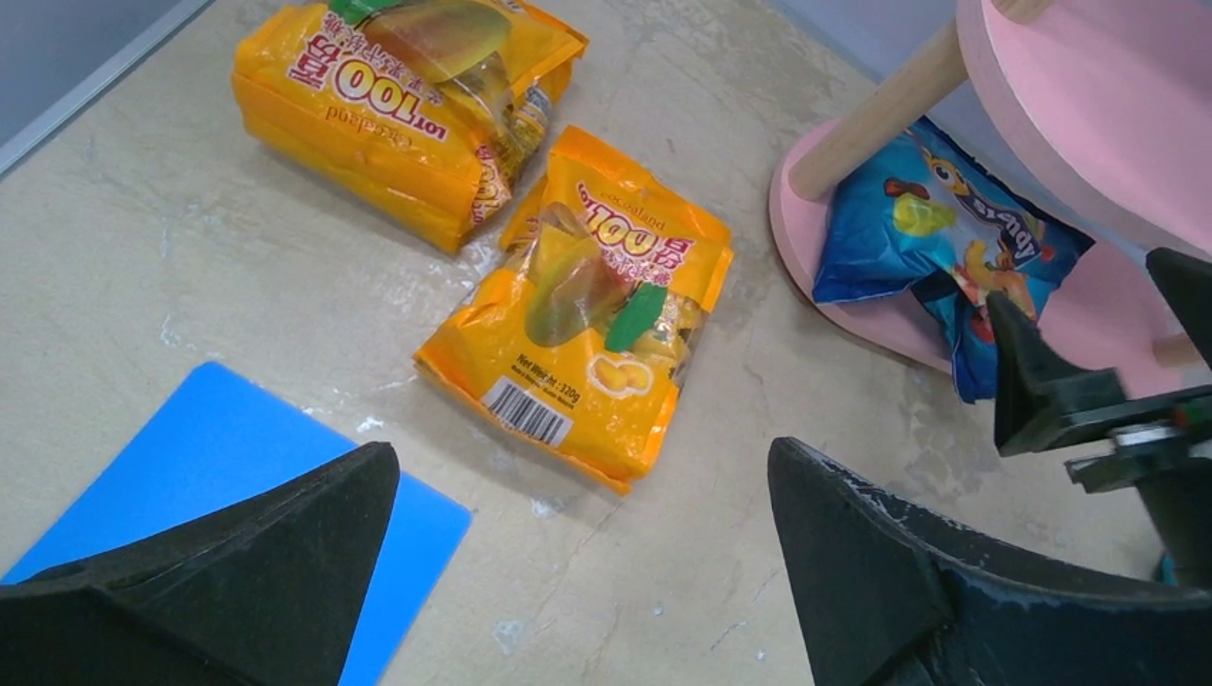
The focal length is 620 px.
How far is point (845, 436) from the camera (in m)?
0.423
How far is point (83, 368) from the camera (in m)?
0.295
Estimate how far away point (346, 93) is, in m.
0.309
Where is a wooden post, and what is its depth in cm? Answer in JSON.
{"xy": [932, 75], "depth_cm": 32.1}
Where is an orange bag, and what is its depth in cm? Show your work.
Position in the image: (562, 349)
Edges: (508, 254), (685, 372)
Size in pixels = sqrt((685 - 508)**2 + (372 - 254)**2) = 213 px
Actual size ~ 11.1 cm
Distance = focal length * actual size / size in pixels = 620 * 11.1 / 213 = 32.3 cm
